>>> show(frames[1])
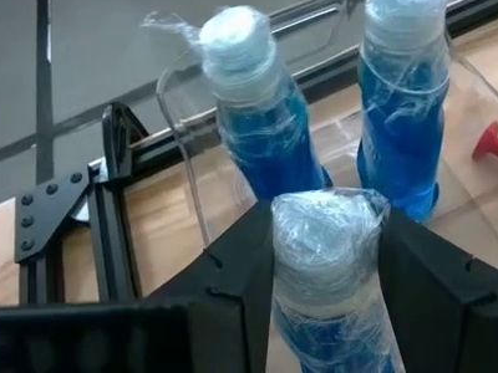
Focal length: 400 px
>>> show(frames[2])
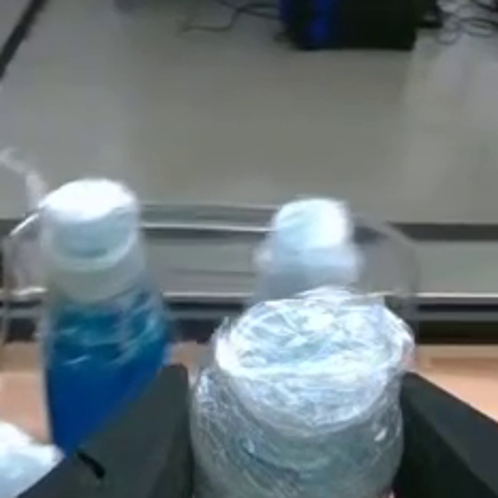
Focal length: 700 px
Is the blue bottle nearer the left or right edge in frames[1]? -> Right.
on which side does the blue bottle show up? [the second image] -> Left.
